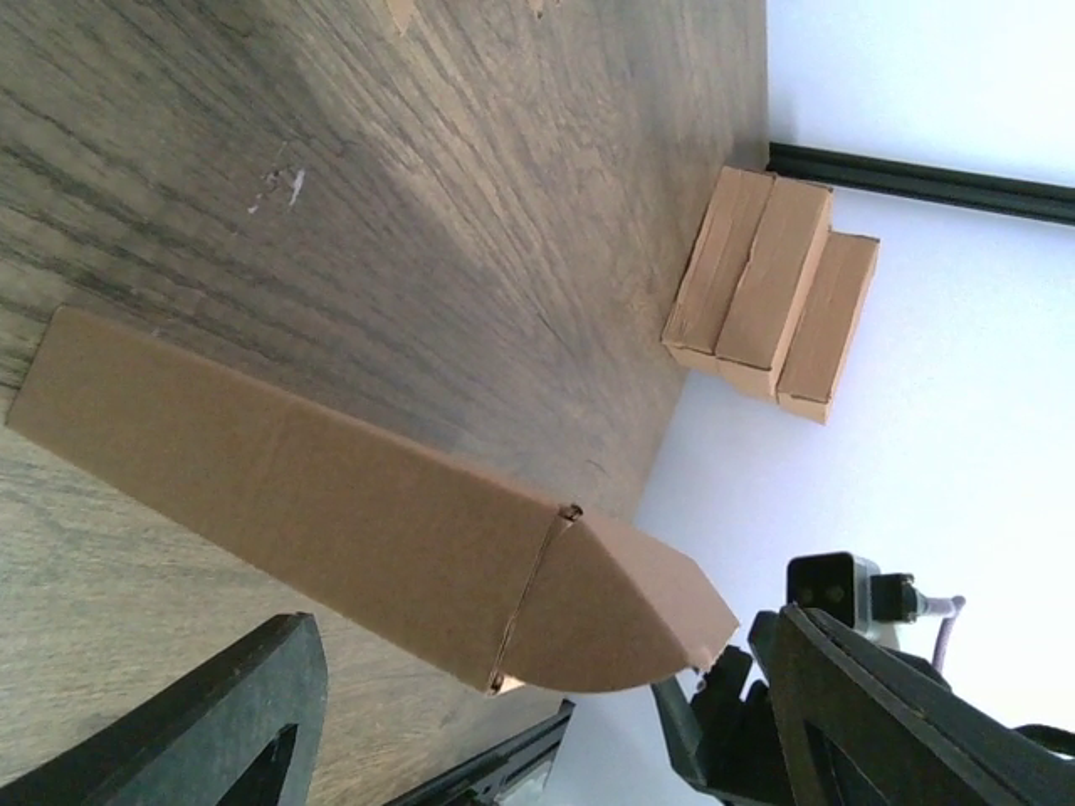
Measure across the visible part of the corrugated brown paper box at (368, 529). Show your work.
Real size ≈ 3.0 cm
Edge pixels: (337, 609), (403, 441)
Size in the image = √((403 - 337)² + (609 - 441)²) = 180 px
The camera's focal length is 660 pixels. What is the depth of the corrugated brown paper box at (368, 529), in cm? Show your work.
Depth = focal length × real size / size in the image = 660 × 3.0 / 180 = 11.0 cm
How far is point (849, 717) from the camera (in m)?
0.071
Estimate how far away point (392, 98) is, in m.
0.224
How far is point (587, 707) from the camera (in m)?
0.769
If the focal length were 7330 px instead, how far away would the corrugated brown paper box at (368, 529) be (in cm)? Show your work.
Depth = focal length × real size / size in the image = 7330 × 3.0 / 180 = 122.2 cm
